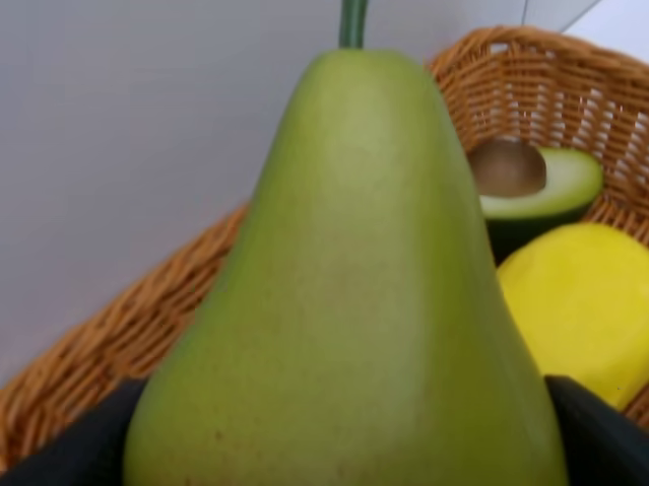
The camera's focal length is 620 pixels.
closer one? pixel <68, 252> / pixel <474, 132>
Pixel <68, 252>
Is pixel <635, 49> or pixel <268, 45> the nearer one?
Pixel <268, 45>
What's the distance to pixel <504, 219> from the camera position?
Around 11.0 in
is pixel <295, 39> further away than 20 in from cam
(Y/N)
N
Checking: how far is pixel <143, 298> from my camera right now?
Around 10.9 in
